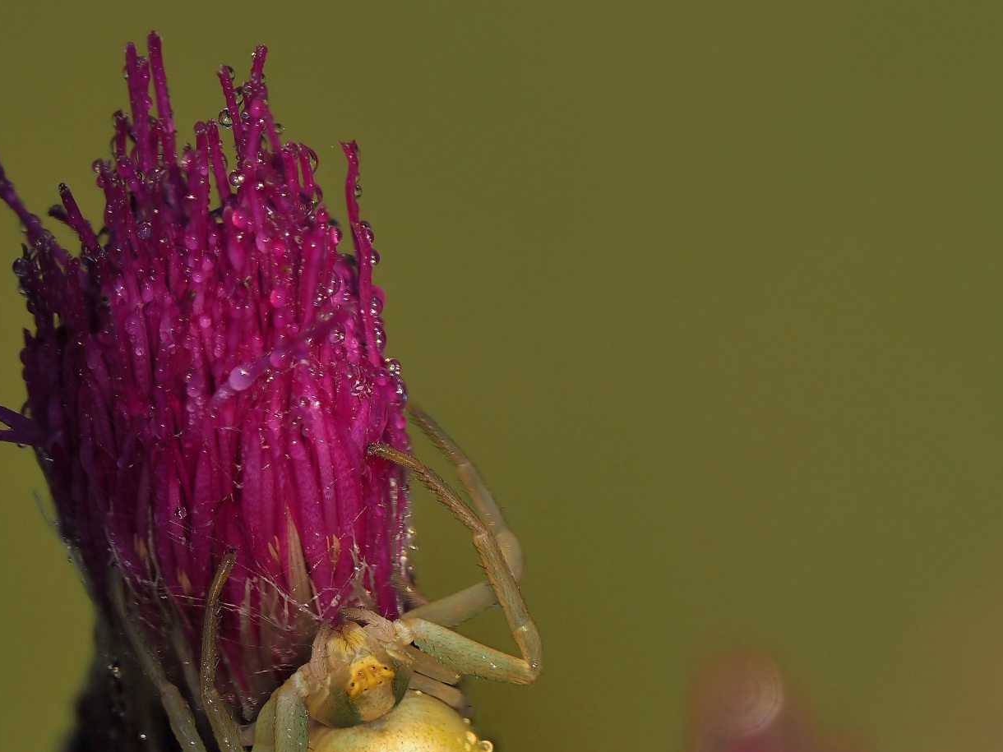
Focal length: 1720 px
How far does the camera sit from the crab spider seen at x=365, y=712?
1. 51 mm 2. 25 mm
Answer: 1
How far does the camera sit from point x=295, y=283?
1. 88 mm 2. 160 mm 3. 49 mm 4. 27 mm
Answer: 3
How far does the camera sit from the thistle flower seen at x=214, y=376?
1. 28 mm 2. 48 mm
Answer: 2
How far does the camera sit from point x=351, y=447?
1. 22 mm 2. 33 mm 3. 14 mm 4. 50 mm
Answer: 4
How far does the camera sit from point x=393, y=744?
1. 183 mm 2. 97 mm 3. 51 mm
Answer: 3
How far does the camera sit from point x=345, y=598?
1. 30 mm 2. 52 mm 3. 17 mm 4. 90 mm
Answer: 2
